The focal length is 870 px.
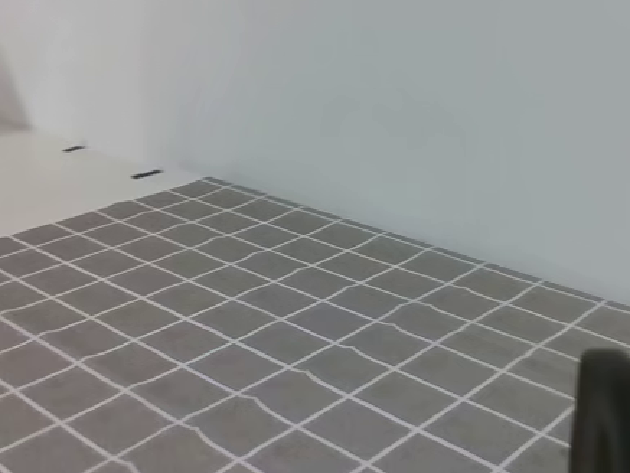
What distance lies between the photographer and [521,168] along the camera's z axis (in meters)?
0.607

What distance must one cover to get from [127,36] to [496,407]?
1.972 ft

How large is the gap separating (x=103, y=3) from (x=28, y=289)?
0.409 m

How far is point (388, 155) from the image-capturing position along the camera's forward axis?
2.260ft

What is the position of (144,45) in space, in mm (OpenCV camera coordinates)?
(-169, -190, 878)

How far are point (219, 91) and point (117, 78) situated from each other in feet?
0.554

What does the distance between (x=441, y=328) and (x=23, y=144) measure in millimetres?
652

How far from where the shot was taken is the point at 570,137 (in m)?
0.574

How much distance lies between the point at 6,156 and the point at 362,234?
47.1 centimetres

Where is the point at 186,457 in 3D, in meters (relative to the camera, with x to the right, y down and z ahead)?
(-0.061, 0.105, 0.419)

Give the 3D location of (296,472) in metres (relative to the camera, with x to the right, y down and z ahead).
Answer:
(-0.009, 0.109, 0.406)

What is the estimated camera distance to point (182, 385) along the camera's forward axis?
0.481m

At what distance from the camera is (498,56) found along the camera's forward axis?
1.955ft

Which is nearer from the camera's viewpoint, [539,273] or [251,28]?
[539,273]

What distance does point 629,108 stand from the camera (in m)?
0.540

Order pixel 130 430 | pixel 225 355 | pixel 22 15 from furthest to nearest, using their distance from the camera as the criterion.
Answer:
pixel 22 15 → pixel 225 355 → pixel 130 430

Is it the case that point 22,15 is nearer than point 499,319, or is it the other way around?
point 499,319

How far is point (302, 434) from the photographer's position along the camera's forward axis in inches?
17.11

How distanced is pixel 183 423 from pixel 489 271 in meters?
0.272

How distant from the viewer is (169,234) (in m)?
0.706

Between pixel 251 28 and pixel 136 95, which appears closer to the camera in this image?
pixel 251 28

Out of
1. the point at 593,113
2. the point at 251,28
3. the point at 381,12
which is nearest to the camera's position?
the point at 593,113

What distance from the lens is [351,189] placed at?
2.393 ft
